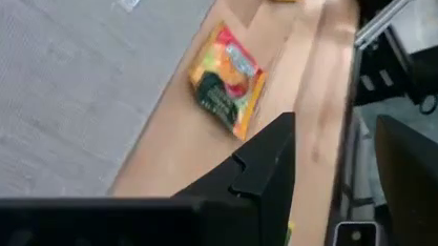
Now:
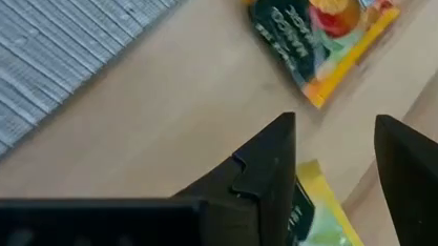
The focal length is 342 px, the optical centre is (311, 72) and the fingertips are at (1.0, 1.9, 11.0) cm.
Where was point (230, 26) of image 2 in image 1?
[187, 106]
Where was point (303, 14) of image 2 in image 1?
[221, 89]
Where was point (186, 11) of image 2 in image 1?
[165, 101]
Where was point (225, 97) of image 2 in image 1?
[194, 146]
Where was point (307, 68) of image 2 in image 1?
[232, 118]
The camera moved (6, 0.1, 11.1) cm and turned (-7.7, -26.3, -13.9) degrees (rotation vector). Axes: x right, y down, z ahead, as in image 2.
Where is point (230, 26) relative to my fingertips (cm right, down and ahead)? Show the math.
In image 1: (187, 106)
Lens distortion: small
With the camera's turn undone = (187, 106) rotated by (7.7, 26.3, 13.9) degrees = (349, 49)
Shift in x = 349 - 230 = 119 px
Pixels from centre = 349 - 311 = 38 px
Depth = (focal length * move right - pixels from centre * move ahead) / shift = (342 * 6 - 38 * 11.1) / 119 = (2052 - 421.8) / 119 = 1630.2 / 119 = 13.7 cm
Right of the camera = (x - centre x) * depth / focal length = (230 - 311) * 13.7 / 342 = -3.2 cm
Down from the camera = (y - centre y) * depth / focal length = (26 - 72) * 13.7 / 342 = -1.8 cm
Offset = (right, down, depth) - fingertips = (-3.2, -1.8, 13.7) - (1.0, 1.9, 11.0) = (-4.2, -3.7, 2.7) cm
Is that point where the fingertips would close? no
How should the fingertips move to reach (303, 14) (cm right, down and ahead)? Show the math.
In image 1: (221, 89)
Lens distortion: small
With the camera's turn undone = (221, 89) rotated by (7.7, 26.3, 13.9) degrees = (384, 40)
Shift in x = 384 - 303 = 81 px
Pixels from centre = 384 - 311 = 73 px
Depth = (focal length * move right - pixels from centre * move ahead) / shift = (342 * 6 - 73 * 11.1) / 81 = (2052 - 810.3) / 81 = 1241.7 / 81 = 15.3 cm
Right of the camera = (x - centre x) * depth / focal length = (303 - 311) * 15.3 / 342 = -0.4 cm
Down from the camera = (y - centre y) * depth / focal length = (14 - 72) * 15.3 / 342 = -2.6 cm
Offset = (right, down, depth) - fingertips = (-0.4, -2.6, 15.3) - (1.0, 1.9, 11.0) = (-1.4, -4.5, 4.3) cm
Is that point where the fingertips would close? no
